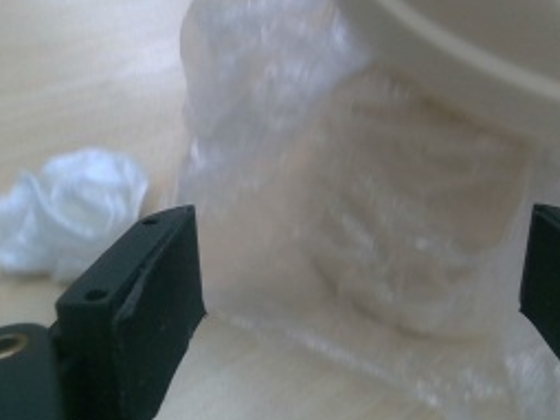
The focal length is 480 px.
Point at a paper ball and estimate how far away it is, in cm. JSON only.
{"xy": [73, 210], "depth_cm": 19.4}
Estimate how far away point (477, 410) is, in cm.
19.0
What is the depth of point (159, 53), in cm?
30.0
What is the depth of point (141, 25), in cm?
31.5
